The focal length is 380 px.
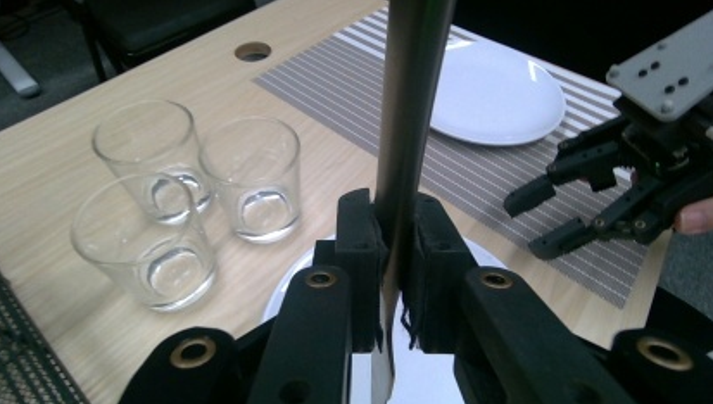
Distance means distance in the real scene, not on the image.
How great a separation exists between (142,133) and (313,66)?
0.810ft

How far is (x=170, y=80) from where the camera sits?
0.462m

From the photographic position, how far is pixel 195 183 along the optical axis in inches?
12.93

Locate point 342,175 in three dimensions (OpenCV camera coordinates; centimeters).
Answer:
(-1.4, -2.7, 37.7)

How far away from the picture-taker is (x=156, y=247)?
305 mm

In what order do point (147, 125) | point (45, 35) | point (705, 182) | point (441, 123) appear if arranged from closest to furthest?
point (705, 182) < point (147, 125) < point (441, 123) < point (45, 35)

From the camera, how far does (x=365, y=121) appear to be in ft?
1.402

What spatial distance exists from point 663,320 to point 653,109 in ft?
0.872

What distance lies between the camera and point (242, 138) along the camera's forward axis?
0.307m

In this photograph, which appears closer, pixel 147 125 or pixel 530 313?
pixel 530 313

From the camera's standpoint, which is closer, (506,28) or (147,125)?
(147,125)

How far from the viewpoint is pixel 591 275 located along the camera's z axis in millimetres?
320

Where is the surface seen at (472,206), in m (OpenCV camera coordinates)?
(0.111, 0.004, 0.360)

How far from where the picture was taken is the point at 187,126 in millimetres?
305

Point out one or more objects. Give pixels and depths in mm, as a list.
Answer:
- table knife [408,109]: 69 mm

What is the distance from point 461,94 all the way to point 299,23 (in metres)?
0.273

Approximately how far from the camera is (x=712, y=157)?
22.9cm

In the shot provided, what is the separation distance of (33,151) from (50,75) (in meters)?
1.479
